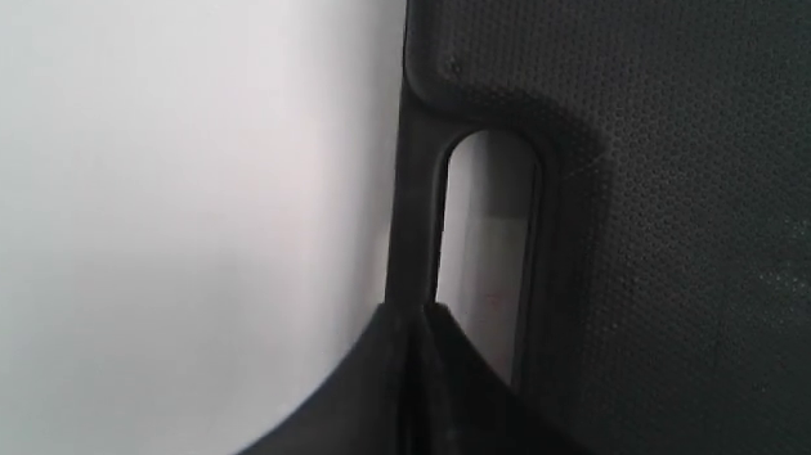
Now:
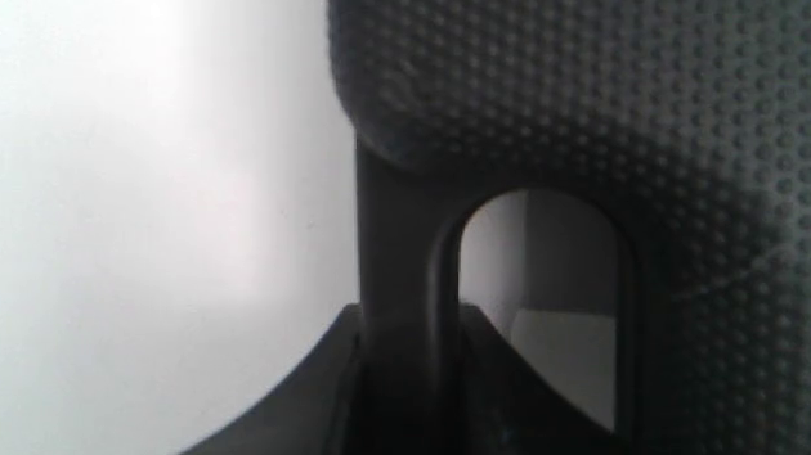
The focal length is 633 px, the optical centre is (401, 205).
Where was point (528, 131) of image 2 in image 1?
moved
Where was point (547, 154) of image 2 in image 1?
moved
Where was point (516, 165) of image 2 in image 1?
moved
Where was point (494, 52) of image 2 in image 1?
moved
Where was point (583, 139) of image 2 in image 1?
moved
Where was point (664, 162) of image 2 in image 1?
moved
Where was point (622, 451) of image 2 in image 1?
on the gripper
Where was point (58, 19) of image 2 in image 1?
out of view
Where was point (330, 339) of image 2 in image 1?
on the gripper
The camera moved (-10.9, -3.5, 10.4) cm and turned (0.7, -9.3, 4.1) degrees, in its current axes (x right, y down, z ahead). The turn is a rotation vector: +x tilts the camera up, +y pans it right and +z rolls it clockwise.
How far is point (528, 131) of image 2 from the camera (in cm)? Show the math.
Match in image 1: it moved, so can't triangulate
Estimated depth ≈ 7.1 cm
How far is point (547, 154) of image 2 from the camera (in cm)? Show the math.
Match in image 1: it moved, so can't triangulate
Estimated depth ≈ 7.1 cm
